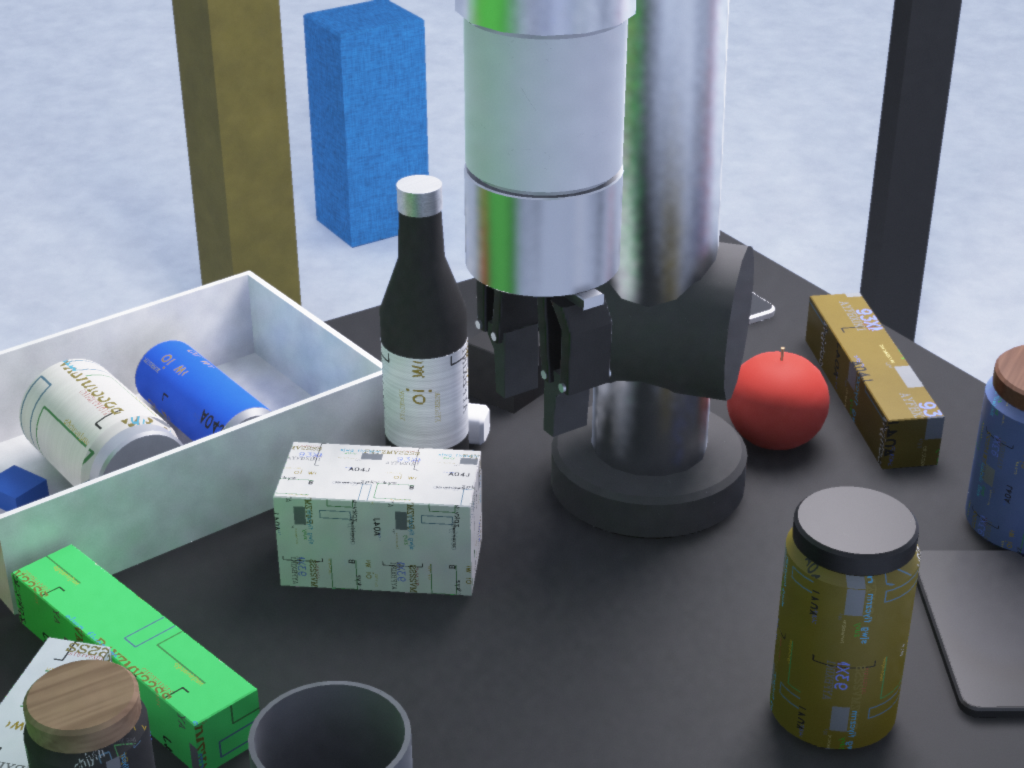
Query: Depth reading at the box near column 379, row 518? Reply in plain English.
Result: Relative to the camera, the box near column 379, row 518 sits at a depth of 108.2cm.
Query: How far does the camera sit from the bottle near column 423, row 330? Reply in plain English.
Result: From the lens, the bottle near column 423, row 330 is about 113.5cm away.
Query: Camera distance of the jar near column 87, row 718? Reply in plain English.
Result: Judging by eye, the jar near column 87, row 718 is 80.5cm from the camera.
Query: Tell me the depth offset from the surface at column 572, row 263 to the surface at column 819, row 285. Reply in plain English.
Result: Measured from the camera, the surface at column 819, row 285 sits behind the surface at column 572, row 263 by 219.2cm.
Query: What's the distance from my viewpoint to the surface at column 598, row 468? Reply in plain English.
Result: The distance between the camera and the surface at column 598, row 468 comes out to 117.6cm.
